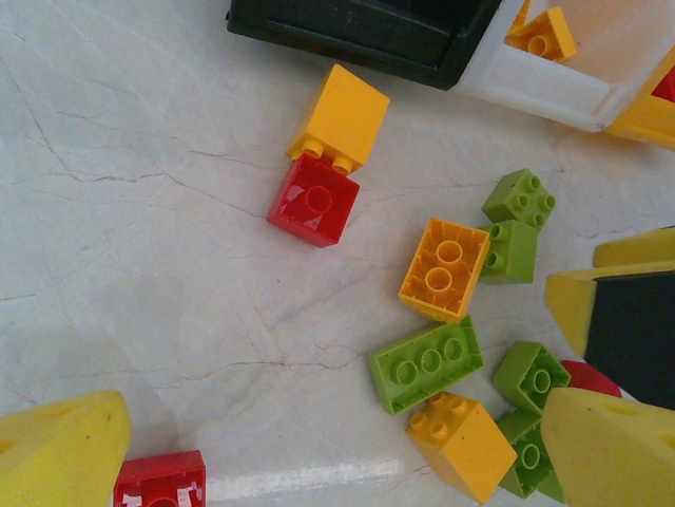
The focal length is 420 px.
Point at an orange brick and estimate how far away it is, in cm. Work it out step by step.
Position in the image: (439, 284)
Edge pixels: (427, 316), (460, 224)
Span in the image = sqrt((460 - 427)^2 + (316 - 224)^2) = 98 px
True span ≈ 5.1 cm
Distance from the camera = focal length * true span / span in the image = 420 * 5.1 / 98 = 21.9 cm
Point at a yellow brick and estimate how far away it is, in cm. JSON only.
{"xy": [456, 435], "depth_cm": 19.6}
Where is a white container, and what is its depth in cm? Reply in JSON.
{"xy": [624, 37], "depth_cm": 24.9}
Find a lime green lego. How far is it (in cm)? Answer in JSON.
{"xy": [416, 367], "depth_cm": 21.2}
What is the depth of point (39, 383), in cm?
15.8
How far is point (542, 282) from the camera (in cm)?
27.3
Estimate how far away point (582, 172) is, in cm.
30.0
